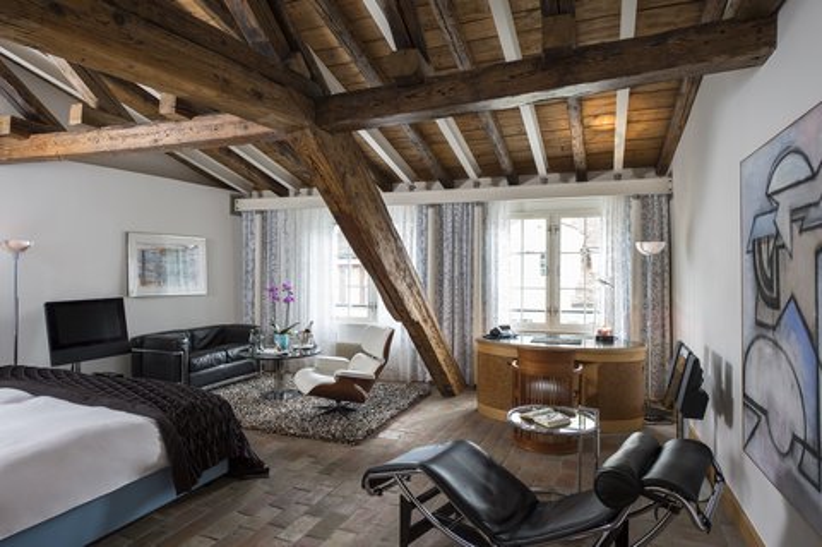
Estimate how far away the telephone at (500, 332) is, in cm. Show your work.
Opposite edges: (486, 335), (516, 334)
Physical span across the view ≈ 30.2 cm
Span in pixels = √((516 − 486)² + (335 − 334)²) = 30 px
Focal length ≈ 500 px
Depth = focal length × physical span / span in pixels = 500 × 30.2 / 30 = 503.3 cm
